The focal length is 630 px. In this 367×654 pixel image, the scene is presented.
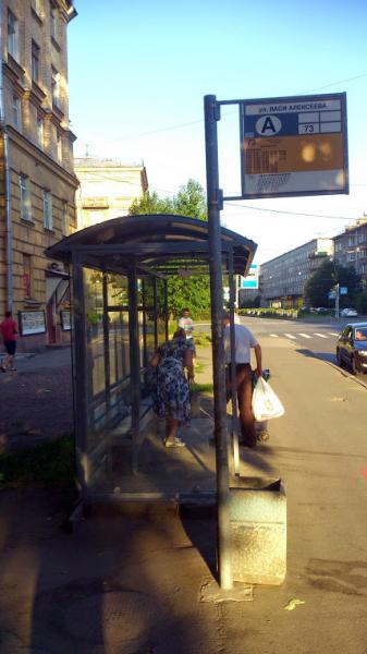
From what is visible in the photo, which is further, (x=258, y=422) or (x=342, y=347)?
(x=342, y=347)

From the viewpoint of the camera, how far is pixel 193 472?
670cm

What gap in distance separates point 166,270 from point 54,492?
13.0ft

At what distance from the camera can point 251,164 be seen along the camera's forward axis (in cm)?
438

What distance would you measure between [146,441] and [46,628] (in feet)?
14.8

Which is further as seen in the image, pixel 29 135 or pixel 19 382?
pixel 29 135

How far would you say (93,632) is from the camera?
3.70 m

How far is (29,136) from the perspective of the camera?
81.3 feet

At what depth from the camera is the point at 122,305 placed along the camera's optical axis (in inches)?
283

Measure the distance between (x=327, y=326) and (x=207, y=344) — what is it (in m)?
23.9

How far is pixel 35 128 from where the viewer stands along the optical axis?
2578 cm

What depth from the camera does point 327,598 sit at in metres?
4.05

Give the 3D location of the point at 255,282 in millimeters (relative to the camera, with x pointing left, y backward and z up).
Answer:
(-4246, -37094, 2605)

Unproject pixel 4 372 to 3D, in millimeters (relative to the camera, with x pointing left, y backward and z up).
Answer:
(5217, -18344, -1320)

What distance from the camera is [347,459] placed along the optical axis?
7.74 m

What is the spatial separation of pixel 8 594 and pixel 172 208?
26.0 metres

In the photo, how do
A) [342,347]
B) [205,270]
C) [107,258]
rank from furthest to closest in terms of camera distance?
[342,347] → [205,270] → [107,258]

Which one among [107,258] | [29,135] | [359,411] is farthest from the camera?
[29,135]

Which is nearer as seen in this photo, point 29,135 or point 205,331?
point 29,135

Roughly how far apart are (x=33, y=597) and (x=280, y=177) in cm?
329

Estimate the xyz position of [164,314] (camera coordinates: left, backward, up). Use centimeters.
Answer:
(31, -1048, 21)

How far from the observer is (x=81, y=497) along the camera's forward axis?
222 inches

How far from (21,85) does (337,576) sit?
77.3 ft
